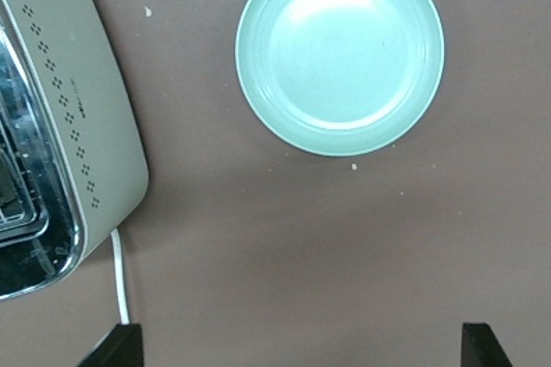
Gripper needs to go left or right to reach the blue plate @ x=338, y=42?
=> The answer is right.
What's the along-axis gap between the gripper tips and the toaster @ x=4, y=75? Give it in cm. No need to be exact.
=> About 19 centimetres along the axis.
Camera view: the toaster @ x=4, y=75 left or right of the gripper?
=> I'm going with left.
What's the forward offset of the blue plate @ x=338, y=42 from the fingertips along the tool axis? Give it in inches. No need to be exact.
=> Approx. 15 inches.
